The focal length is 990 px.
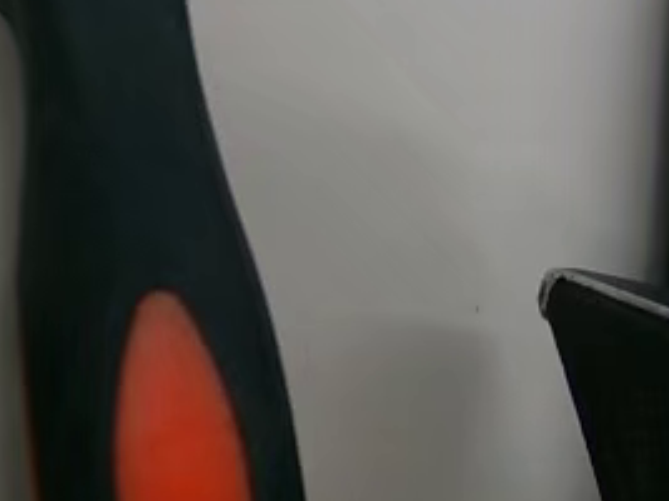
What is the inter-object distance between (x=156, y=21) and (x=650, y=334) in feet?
0.183

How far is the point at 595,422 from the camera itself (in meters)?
0.094

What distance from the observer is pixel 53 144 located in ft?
0.317

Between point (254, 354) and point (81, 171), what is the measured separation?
0.025 m

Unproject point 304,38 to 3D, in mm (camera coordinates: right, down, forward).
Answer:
(-4, -25, 120)

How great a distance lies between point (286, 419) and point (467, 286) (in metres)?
0.032

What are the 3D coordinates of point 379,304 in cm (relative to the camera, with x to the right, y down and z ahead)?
(0.5, 0.6, 11.4)

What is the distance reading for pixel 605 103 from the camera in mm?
128

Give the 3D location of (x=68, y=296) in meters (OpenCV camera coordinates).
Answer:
(-0.025, 0.004, 0.092)

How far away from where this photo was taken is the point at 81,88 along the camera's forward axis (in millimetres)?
97

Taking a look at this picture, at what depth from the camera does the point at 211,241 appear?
0.095m

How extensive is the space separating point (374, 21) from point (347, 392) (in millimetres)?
46

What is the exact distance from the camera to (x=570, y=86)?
0.128 metres

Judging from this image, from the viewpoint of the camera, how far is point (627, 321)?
88 mm

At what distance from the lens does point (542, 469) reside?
114mm

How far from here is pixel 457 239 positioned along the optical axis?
11.9 cm

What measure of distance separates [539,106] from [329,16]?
0.092 feet
